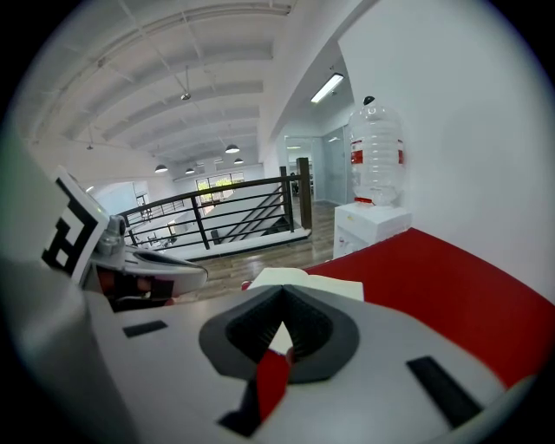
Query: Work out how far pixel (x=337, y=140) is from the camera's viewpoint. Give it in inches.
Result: Pixel (x=337, y=140) sits about 137.8 in away.
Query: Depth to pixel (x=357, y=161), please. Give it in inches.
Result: Somewhere near 20.0 in.
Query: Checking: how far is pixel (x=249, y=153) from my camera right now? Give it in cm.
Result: Close to 511.3 cm.
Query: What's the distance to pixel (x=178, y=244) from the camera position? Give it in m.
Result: The camera is 2.090 m from pixel (x=178, y=244).
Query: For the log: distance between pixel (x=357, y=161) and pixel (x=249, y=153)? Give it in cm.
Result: ~553.9 cm
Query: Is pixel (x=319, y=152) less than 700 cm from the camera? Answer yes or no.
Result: yes
